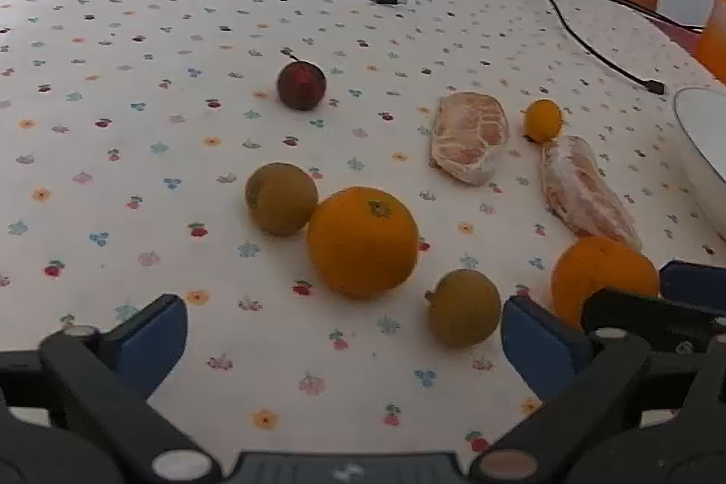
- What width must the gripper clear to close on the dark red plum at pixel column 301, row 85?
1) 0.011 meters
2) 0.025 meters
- 2
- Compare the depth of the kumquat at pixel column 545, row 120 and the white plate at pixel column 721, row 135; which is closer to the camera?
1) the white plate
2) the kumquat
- 2
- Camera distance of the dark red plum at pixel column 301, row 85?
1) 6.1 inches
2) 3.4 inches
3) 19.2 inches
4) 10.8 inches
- 4
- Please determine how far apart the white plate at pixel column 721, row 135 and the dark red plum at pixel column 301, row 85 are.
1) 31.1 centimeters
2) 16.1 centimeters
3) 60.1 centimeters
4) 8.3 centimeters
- 1
